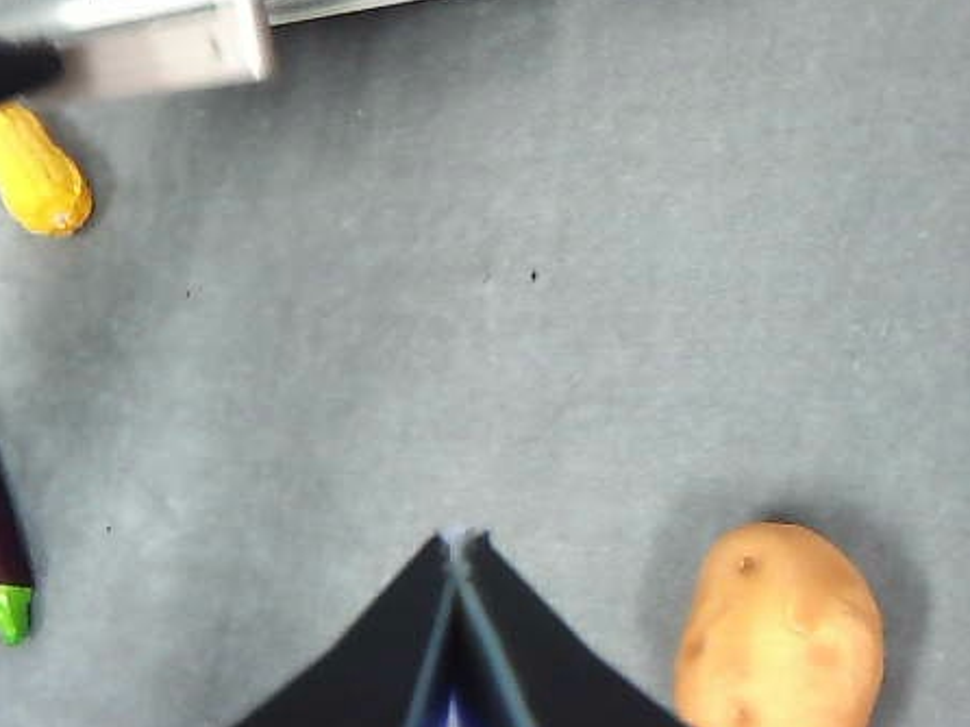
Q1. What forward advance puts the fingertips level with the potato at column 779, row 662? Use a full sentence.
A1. Along where the gripper points, the separation between its tips and the potato at column 779, row 662 is 14.0 cm.

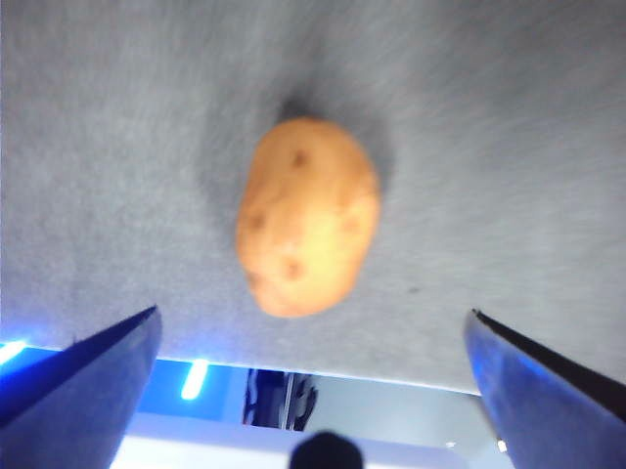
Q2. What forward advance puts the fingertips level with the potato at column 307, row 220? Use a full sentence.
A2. Along where the gripper points, the separation between its tips and the potato at column 307, row 220 is 6.5 cm.

